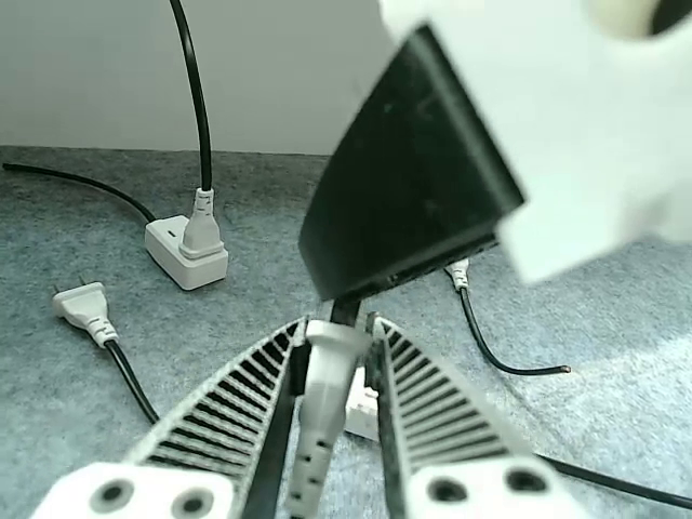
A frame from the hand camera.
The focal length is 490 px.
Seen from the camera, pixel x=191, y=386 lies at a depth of 259 mm.
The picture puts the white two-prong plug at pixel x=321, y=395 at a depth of 114 mm.
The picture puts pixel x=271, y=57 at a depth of 398 mm.
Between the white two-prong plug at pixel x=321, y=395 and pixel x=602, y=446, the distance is 254 mm.
